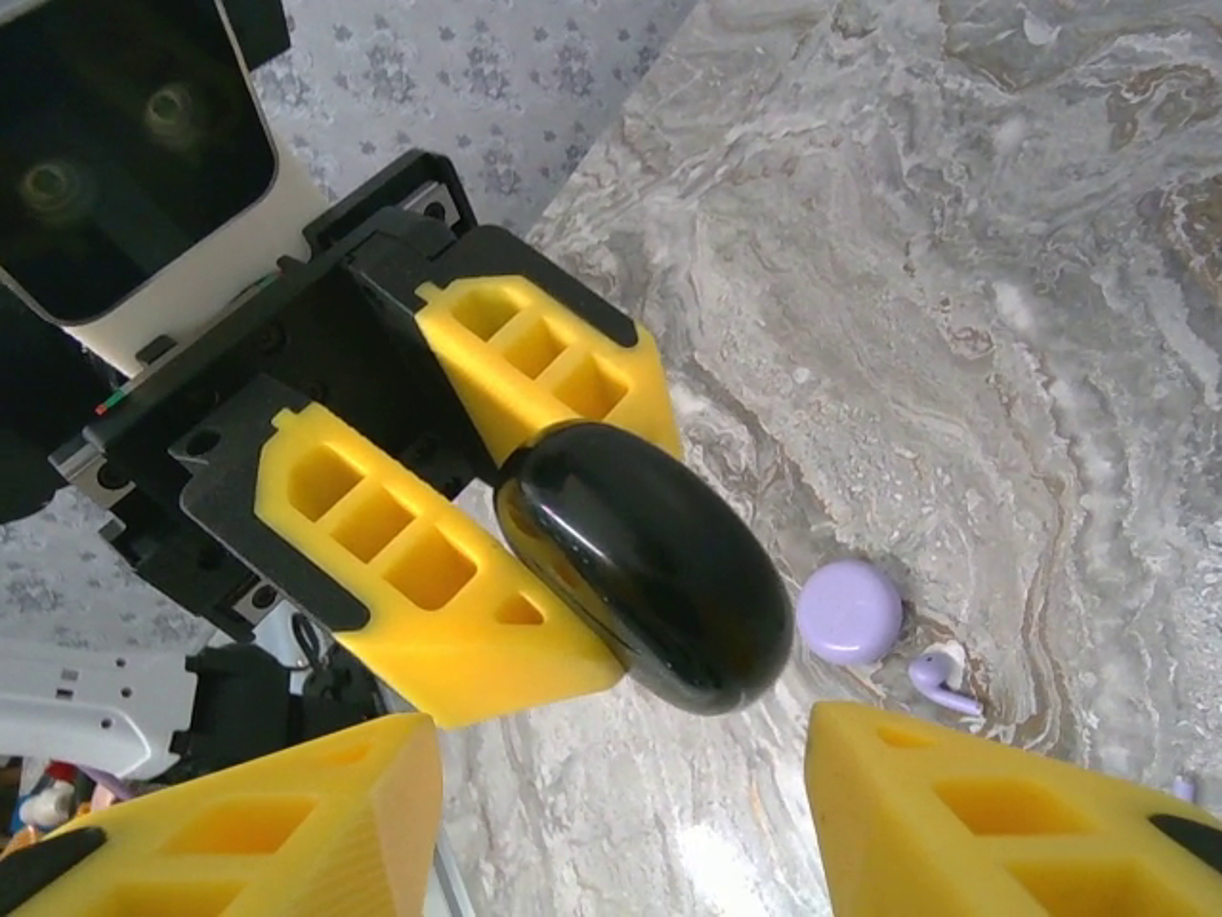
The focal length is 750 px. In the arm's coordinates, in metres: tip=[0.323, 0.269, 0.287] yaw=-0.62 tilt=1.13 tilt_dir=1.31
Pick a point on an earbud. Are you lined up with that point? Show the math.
Earbud: pixel (930, 669)
Spot straight below the gripper: (1059, 858)
Offset right in the picture ≈ -0.026 m
Offset up in the picture ≈ 0.074 m
Picture right, in the arm's axes = (cos(yaw), sin(yaw)) = (cos(-0.62), sin(-0.62)) = (0.814, -0.581)
Picture up, in the arm's axes = (-sin(yaw), cos(yaw)) = (0.581, 0.814)
Move = offset right × picture right + offset up × picture up = -0.026 × (0.814, -0.581) + 0.074 × (0.581, 0.814) = (0.022, 0.075) m
New position = tip + move = (0.323, 0.269) + (0.022, 0.075) = (0.345, 0.344) m
Length of the move = √(0.022² + 0.075²) = 0.078 m
Lined up (within 0.02 m)? 0.078 ≥ 0.02, so no
